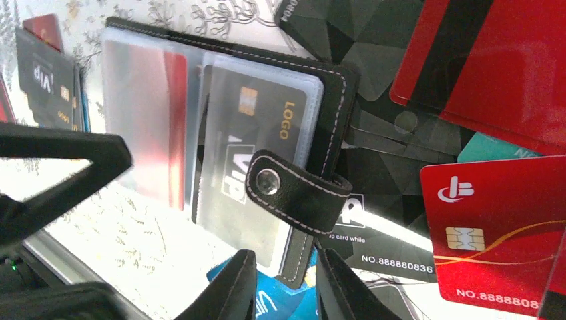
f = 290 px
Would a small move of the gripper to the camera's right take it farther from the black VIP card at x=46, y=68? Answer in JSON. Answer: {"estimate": "yes"}
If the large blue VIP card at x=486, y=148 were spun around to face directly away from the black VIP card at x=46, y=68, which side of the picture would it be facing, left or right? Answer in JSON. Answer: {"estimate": "right"}
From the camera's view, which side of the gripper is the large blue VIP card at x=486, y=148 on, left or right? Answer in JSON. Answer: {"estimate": "right"}
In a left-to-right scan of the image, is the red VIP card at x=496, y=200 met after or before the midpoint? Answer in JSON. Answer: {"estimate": "after"}
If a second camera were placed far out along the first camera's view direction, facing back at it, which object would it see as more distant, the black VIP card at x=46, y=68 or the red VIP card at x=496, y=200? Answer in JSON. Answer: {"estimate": "the red VIP card"}
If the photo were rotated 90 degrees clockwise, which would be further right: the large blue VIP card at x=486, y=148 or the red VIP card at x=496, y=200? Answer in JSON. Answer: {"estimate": "the large blue VIP card"}
